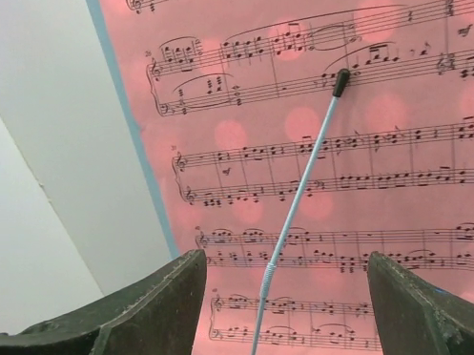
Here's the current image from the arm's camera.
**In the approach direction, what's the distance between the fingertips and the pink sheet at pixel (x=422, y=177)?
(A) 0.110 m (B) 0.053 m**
(B)

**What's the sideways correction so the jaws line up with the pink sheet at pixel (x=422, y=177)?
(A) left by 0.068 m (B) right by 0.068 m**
(B)

